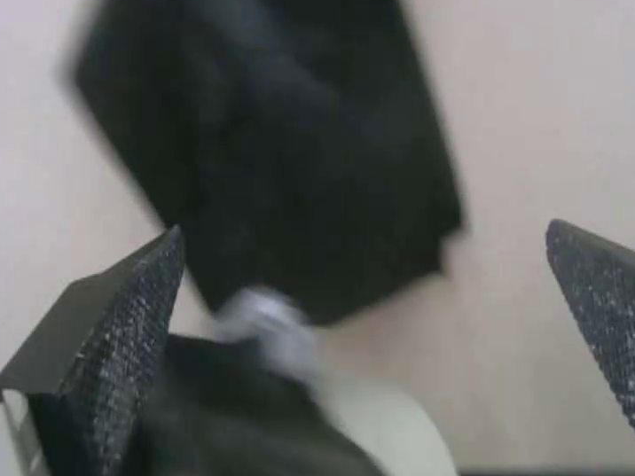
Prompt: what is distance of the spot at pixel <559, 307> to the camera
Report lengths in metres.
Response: From the viewpoint of this photo, the spot at pixel <559, 307> is 0.48m away.

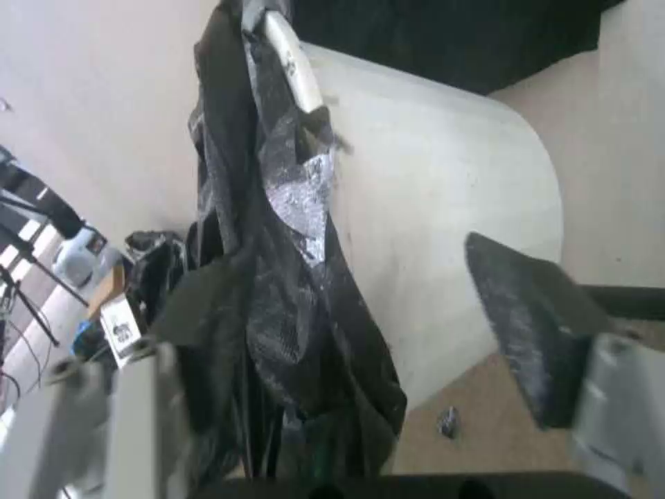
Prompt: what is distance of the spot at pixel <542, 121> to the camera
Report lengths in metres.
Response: From the viewpoint of this photo, the spot at pixel <542, 121> is 0.42m away.

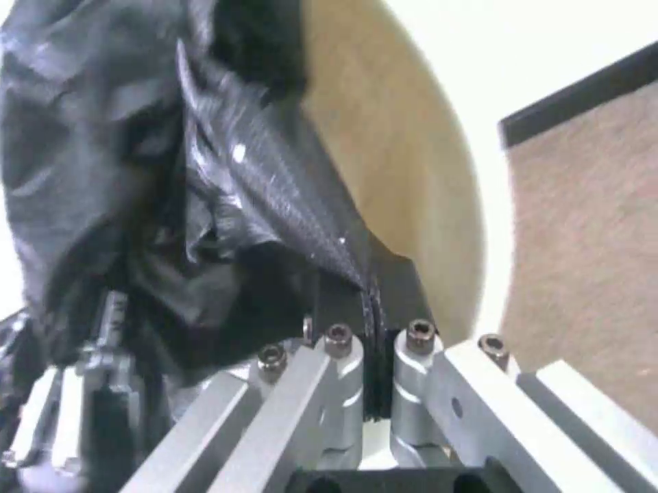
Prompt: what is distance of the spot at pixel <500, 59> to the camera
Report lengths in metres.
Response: From the viewpoint of this photo, the spot at pixel <500, 59> is 0.48m away.

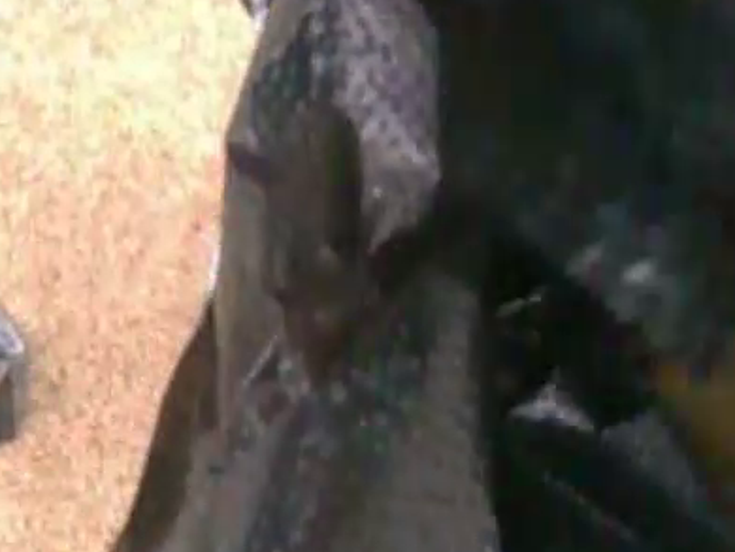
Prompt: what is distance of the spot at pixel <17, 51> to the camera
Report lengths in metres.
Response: From the viewpoint of this photo, the spot at pixel <17, 51> is 0.36m away.

